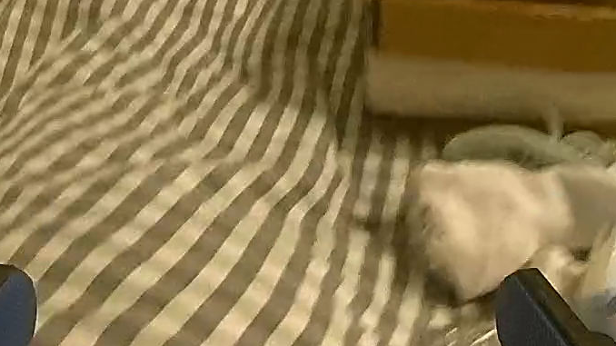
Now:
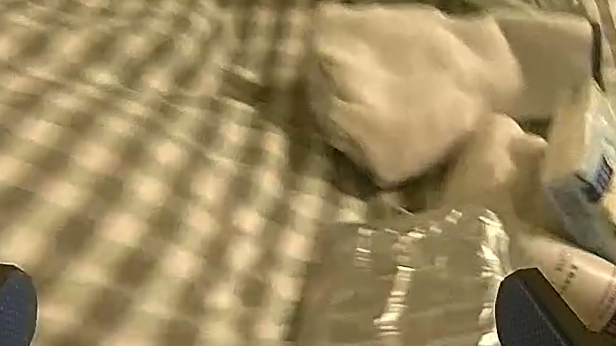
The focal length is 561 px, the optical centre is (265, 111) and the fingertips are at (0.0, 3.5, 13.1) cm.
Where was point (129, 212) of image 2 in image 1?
[292, 310]
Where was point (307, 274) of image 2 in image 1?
out of view
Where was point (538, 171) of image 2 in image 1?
[578, 287]
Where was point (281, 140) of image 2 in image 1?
[389, 261]
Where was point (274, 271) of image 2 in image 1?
out of view
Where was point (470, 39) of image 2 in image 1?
[534, 188]
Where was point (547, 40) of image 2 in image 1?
[590, 190]
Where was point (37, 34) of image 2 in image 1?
[204, 170]
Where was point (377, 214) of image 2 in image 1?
[461, 320]
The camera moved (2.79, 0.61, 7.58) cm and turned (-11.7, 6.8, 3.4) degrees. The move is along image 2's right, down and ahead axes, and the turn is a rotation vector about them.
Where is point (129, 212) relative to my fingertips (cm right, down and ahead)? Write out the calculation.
In image 1: (292, 310)
Lens distortion: too large to triangulate
Depth ≈ 15.4 cm
Right of the camera = (x - centre x) * depth / focal length = (129 - 265) * 15.4 / 561 = -3.7 cm
Down from the camera = (y - centre y) * depth / focal length = (212 - 111) * 15.4 / 561 = 2.8 cm
From the fingertips = (right, down, depth) - fingertips = (-3.7, 2.8, 15.4) - (0.0, 3.5, 13.1) = (-3.7, -0.7, 2.3) cm
Between the fingers? no
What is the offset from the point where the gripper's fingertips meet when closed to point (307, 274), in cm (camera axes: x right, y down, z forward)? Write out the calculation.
In image 1: out of view, so can't triangulate
Depth ≈ 18.7 cm
Right of the camera ≈ 1.5 cm
Down from the camera ≈ 5.6 cm
From the fingertips = (right, down, depth) - fingertips = (1.5, 5.6, 18.7) - (0.0, 3.5, 13.1) = (1.5, 2.1, 5.6) cm
Between the fingers? no
